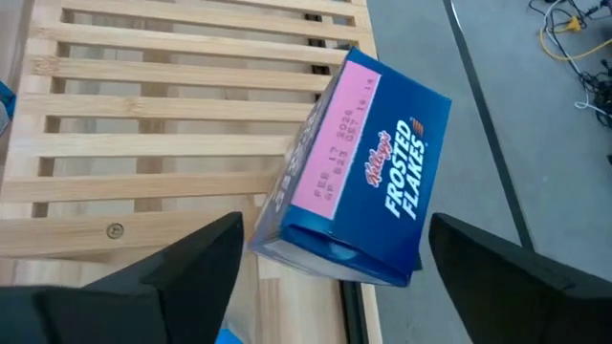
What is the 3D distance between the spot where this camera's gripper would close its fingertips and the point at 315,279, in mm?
290

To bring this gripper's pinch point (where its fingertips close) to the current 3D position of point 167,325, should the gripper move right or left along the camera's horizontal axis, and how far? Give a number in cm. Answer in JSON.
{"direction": "left", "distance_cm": 3.8}

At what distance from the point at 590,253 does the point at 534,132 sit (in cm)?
82.6

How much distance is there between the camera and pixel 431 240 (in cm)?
10.7

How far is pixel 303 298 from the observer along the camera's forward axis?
14.44 inches

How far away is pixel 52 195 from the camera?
6.86 inches

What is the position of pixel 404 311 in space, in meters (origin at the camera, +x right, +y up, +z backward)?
(0.431, -0.613, -1.393)

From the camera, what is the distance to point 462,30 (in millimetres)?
2215

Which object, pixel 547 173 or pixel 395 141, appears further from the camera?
pixel 547 173

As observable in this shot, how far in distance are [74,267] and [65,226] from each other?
0.18m

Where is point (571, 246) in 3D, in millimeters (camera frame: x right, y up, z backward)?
(1599, -426, -1868)

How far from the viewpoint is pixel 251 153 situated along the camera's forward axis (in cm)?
21.9

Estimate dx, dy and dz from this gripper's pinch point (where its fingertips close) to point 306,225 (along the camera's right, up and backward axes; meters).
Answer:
(-0.011, 0.004, 0.015)

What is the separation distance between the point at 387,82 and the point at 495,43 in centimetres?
273.5

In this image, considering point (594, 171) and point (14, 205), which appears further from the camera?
point (594, 171)

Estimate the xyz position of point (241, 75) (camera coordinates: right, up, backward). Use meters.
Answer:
(-0.050, 0.075, -0.232)

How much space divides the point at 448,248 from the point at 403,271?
15 mm

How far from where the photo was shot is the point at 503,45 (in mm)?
2310

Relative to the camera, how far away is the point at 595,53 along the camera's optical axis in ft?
8.76

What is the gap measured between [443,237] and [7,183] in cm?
22.2

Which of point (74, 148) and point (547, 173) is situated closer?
point (74, 148)

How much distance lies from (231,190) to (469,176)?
1.88 meters

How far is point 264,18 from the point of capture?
9.98 inches

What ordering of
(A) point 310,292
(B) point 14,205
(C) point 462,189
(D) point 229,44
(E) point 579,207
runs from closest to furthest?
1. (B) point 14,205
2. (D) point 229,44
3. (A) point 310,292
4. (C) point 462,189
5. (E) point 579,207

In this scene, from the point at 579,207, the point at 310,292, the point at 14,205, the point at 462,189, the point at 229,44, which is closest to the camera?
the point at 14,205

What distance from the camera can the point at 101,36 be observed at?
21.1 centimetres

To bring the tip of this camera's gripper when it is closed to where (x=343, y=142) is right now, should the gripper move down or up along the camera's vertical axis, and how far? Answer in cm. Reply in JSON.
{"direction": "up", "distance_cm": 3.0}
